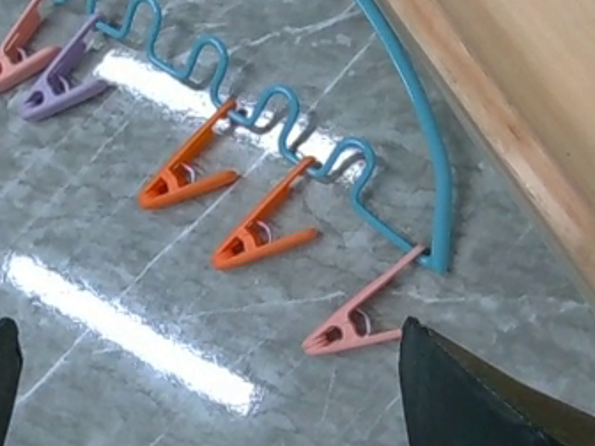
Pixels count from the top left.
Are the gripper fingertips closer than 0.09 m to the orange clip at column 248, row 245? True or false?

false

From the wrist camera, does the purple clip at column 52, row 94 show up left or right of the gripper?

left

